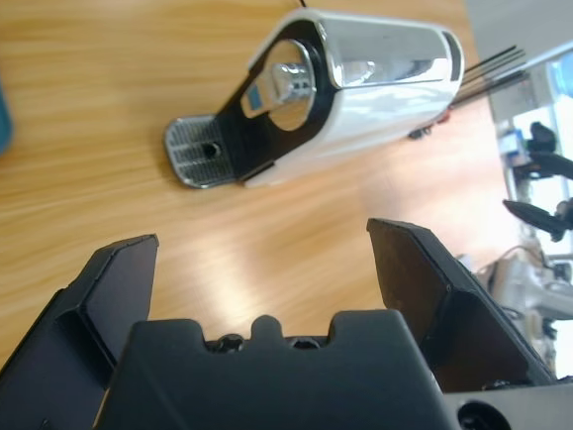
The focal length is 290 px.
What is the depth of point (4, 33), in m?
0.279
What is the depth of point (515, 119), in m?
1.718
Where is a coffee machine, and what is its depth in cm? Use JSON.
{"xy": [338, 85], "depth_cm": 22.7}
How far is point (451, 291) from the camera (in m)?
0.078
